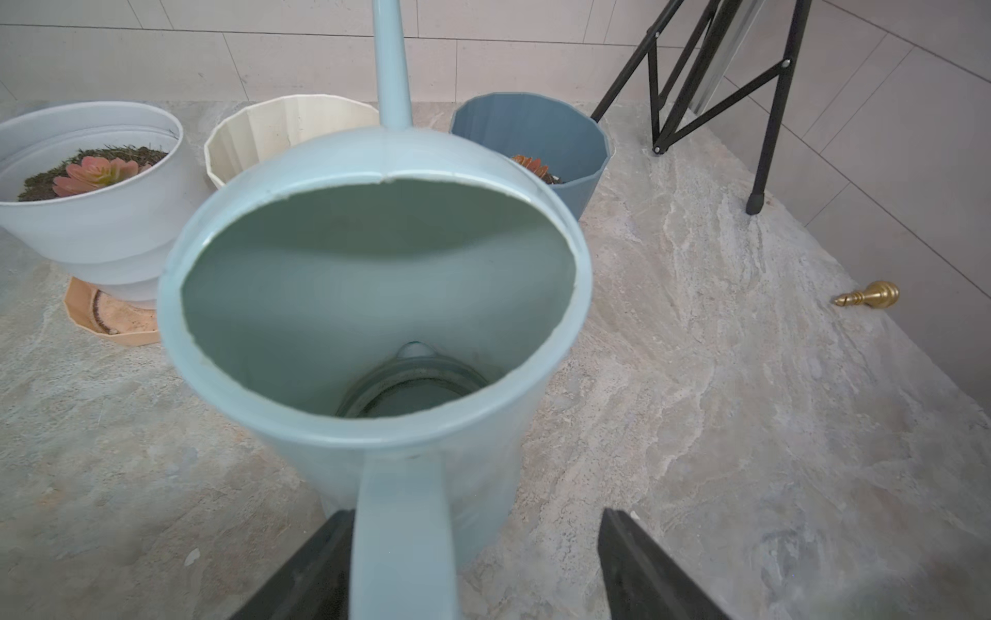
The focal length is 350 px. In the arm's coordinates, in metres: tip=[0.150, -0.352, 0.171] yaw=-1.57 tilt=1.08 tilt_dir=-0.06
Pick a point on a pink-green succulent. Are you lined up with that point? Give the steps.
Pink-green succulent: pixel (98, 173)
Going straight down, the gripper lands at: (454, 559)
Offset right in the picture: about -0.268 m
Offset up in the picture: about 0.212 m
Picture right, in the arm's axes = (cos(yaw), sin(yaw)) = (cos(-1.57), sin(-1.57)) = (0.001, -1.000)
Picture up, in the arm's axes = (-sin(yaw), cos(yaw)) = (1.000, 0.001)
Move = offset right * picture right + offset up * picture up = -0.268 * (0.001, -1.000) + 0.212 * (1.000, 0.001) = (0.212, 0.268) m
New position = tip + move = (0.150, -0.352) + (0.212, 0.268) = (0.362, -0.084) m
Length of the move = sqrt(0.212^2 + 0.268^2) = 0.342 m
Lined up (within 0.02 m)? 0.342 >= 0.02, so no
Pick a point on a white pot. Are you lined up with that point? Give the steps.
White pot: pixel (108, 231)
Going straight down, the gripper lands at: (454, 559)
Offset right in the picture: about -0.240 m
Offset up in the picture: about 0.166 m
Picture right, in the arm's axes = (cos(yaw), sin(yaw)) = (cos(-1.57), sin(-1.57)) = (0.001, -1.000)
Picture up, in the arm's axes = (-sin(yaw), cos(yaw)) = (1.000, 0.001)
Move = offset right * picture right + offset up * picture up = -0.240 * (0.001, -1.000) + 0.166 * (1.000, 0.001) = (0.166, 0.240) m
New position = tip + move = (0.150, -0.352) + (0.166, 0.240) = (0.316, -0.112) m
Length of the move = sqrt(0.166^2 + 0.240^2) = 0.292 m
Lined up (within 0.02 m)? 0.292 >= 0.02, so no
